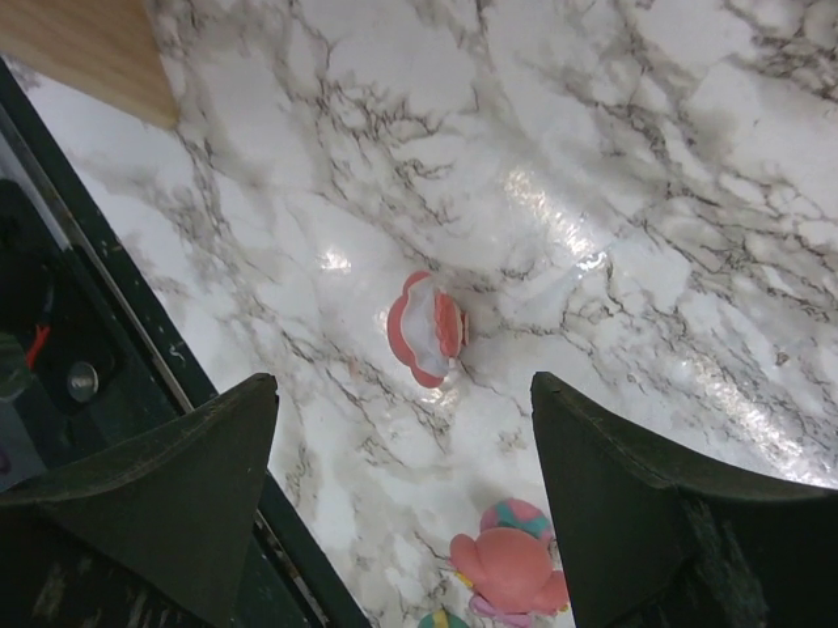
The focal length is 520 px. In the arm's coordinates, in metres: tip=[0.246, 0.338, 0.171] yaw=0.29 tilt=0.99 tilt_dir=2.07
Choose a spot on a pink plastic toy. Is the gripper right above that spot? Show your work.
Pink plastic toy: at (504, 565)
Spot straight below the gripper: (493, 371)
Gap right in the picture ≈ 0.011 m
Gap up in the picture ≈ -0.089 m
Picture right, in the arm's axes = (cos(yaw), sin(yaw)) = (cos(0.29), sin(0.29)) = (0.958, 0.286)
Picture up, in the arm's axes = (-sin(yaw), cos(yaw)) = (-0.286, 0.958)
Move = gap right × picture right + gap up × picture up = 0.011 × (0.958, 0.286) + (-0.089) × (-0.286, 0.958) = (0.036, -0.082) m
New position = tip + move = (0.246, 0.338) + (0.036, -0.082) = (0.282, 0.256) m
Length of the move = √(0.036² + (-0.082)²) = 0.090 m
Lined up (within 0.02 m)? 0.090 ≥ 0.02, so no
